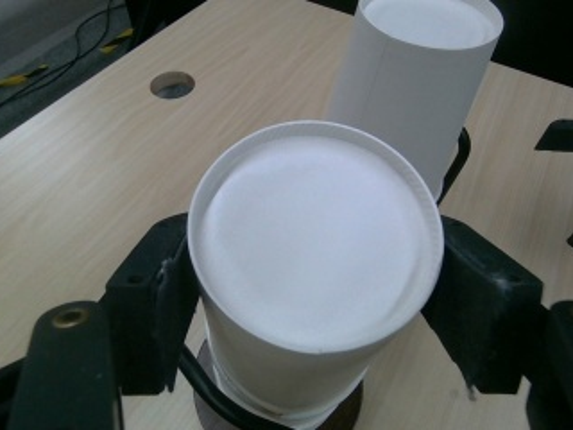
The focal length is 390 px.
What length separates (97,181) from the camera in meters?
0.34

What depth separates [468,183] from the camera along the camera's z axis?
1.197 ft

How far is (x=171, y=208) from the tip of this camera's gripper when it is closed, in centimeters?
23.9

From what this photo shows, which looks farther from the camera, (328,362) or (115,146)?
(115,146)

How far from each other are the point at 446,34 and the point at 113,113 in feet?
1.14

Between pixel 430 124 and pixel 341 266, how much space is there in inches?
3.96

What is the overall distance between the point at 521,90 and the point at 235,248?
483 mm

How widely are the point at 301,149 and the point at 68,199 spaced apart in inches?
11.87

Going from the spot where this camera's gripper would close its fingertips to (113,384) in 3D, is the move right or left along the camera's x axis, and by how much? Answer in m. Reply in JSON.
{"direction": "left", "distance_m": 0.028}

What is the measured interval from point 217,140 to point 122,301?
0.33 m

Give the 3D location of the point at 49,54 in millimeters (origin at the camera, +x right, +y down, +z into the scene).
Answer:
(-995, -672, 1574)

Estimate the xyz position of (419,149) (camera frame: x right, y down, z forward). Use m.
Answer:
(0.056, -0.028, 0.167)

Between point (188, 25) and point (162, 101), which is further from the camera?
point (188, 25)

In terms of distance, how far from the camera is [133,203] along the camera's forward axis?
330 millimetres

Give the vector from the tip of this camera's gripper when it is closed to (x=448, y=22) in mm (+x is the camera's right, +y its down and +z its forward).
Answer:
(55, -78, 31)

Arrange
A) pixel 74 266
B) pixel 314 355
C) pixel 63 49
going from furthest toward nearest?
pixel 63 49 → pixel 74 266 → pixel 314 355

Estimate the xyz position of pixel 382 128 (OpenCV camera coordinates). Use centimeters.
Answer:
(3.9, -3.6, 16.1)

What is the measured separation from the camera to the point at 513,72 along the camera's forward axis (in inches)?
18.43

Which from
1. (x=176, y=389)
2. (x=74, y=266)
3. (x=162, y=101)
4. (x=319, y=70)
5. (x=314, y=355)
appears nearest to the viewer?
(x=314, y=355)

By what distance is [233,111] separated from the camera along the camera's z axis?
1.326 feet

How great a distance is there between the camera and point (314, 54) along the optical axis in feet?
1.55

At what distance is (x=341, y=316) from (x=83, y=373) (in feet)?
0.15

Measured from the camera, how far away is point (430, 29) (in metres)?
0.14

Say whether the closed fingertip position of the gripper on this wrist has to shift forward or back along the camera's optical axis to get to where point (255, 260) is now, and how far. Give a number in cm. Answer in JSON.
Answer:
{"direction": "back", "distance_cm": 3.2}

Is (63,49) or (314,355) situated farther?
(63,49)

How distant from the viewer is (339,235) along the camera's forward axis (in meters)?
0.09

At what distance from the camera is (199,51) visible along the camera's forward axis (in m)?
0.47
